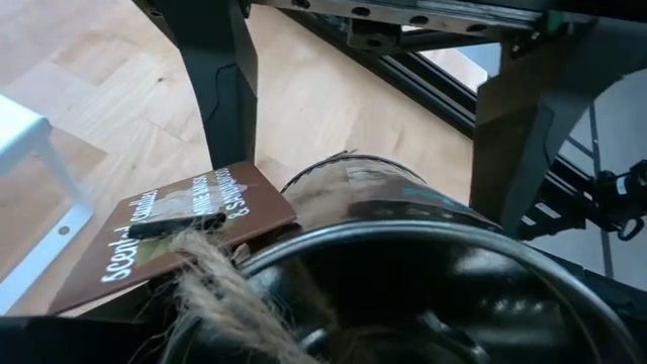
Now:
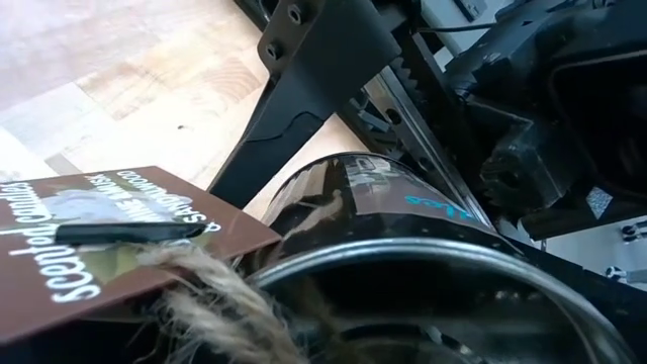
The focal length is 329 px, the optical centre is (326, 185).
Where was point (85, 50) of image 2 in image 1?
[47, 25]
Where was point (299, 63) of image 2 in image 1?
moved
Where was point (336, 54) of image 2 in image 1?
moved
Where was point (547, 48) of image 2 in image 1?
moved
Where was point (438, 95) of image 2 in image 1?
moved
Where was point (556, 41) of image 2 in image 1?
moved
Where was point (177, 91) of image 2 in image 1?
[147, 48]
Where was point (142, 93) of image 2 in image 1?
[113, 56]
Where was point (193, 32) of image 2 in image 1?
out of view
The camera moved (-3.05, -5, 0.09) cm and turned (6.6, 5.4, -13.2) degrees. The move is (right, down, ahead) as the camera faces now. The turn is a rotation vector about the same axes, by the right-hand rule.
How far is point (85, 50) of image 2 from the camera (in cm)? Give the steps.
In image 1: (47, 25)
Lens distortion: small
Corrected for the turn = (47, 25) rotated by (-6.6, -5.4, 13.2) degrees = (51, -4)
Disparity in y = -4 - 50 = -54 px
Pixels from centre = -4 - 185 = -189 px
Depth = (focal length × move down - pixels from centre × move ahead) / disparity = (329 × (-5) - (-189) × 0.09) / (-54) = (-1645 - (-17.01)) / (-54) = -1627.99 / (-54) = 30.1 cm
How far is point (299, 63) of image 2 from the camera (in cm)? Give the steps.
In image 1: it moved, so can't triangulate
Estimated depth ≈ 8.3 cm
